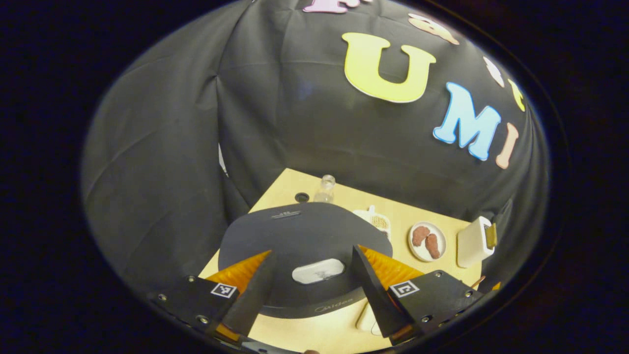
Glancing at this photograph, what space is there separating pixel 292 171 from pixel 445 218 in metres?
0.897

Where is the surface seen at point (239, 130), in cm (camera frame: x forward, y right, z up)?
(65.5, -36.7, 28.6)

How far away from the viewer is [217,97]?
1.723ft

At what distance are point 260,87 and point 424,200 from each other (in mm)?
996

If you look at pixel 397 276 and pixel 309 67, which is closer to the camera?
pixel 397 276

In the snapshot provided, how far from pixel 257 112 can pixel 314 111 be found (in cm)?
26.0

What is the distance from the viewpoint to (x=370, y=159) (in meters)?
0.638

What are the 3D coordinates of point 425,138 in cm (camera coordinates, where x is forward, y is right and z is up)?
(49.9, 45.0, 20.5)

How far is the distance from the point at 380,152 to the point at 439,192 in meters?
0.428

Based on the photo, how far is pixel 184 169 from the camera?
20.69 inches

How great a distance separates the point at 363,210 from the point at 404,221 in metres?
0.202

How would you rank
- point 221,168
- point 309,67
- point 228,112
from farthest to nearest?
point 221,168 > point 228,112 > point 309,67

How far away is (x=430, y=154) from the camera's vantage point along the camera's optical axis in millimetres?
533

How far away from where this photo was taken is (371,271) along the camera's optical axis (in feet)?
0.311

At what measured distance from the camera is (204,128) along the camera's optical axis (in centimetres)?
54.9

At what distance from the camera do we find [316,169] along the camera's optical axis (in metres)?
0.754

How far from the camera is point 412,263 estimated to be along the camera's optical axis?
16.81 inches

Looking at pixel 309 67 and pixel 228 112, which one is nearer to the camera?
pixel 309 67

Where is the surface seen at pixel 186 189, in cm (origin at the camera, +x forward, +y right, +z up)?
(56.6, -61.8, -3.4)

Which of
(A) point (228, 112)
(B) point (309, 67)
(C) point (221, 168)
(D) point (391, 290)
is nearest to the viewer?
(D) point (391, 290)

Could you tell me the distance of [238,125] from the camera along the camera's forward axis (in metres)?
0.637

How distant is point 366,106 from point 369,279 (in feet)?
1.950

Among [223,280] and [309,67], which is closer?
[223,280]
